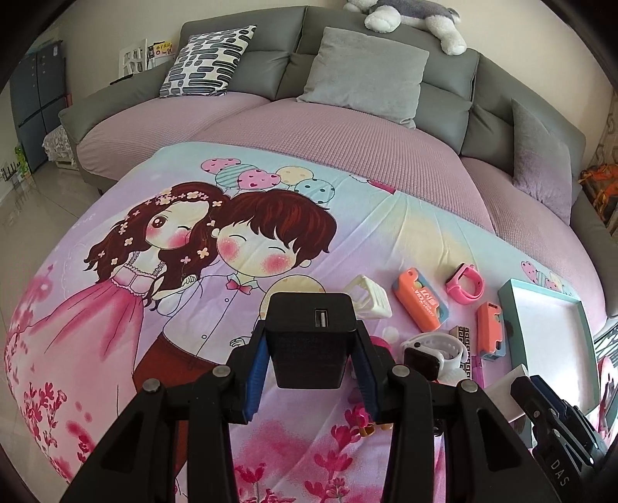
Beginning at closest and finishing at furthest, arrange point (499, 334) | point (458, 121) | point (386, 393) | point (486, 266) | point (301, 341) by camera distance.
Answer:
point (386, 393) → point (301, 341) → point (499, 334) → point (486, 266) → point (458, 121)

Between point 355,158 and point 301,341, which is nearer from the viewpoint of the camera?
point 301,341

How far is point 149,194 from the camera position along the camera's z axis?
0.29 meters

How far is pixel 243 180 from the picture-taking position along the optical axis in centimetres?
32.6

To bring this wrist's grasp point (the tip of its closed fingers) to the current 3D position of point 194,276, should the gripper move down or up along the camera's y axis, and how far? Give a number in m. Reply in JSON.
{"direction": "up", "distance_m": 0.024}

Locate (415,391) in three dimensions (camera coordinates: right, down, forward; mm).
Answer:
(36, 42, 66)

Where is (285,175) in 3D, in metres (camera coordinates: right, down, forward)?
(-0.034, -0.142, 0.348)

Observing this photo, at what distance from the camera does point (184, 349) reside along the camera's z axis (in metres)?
0.18

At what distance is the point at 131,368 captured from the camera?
0.509 feet

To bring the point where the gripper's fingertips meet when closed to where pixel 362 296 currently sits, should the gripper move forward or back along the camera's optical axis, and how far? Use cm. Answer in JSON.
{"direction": "forward", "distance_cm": 5.1}

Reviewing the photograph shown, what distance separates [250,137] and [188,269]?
1.210ft

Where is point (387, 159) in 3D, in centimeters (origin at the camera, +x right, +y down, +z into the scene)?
(17.0, -22.8, 45.1)

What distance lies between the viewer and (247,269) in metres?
0.24

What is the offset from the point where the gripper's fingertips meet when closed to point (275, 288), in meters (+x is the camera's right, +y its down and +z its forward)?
(-0.031, -0.014, 0.104)

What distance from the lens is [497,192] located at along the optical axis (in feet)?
1.68

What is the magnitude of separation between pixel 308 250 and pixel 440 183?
370 millimetres

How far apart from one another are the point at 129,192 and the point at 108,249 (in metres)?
0.12

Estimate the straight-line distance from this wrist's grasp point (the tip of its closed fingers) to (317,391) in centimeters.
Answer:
8.2

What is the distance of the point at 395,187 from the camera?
0.41 meters

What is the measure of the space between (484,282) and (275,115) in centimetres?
62.2

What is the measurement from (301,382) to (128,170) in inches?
31.97

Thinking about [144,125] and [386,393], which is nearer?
[386,393]

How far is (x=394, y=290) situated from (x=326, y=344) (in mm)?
161

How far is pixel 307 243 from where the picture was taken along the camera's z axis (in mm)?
266

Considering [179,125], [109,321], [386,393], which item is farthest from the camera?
[179,125]

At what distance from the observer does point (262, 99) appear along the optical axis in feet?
2.58
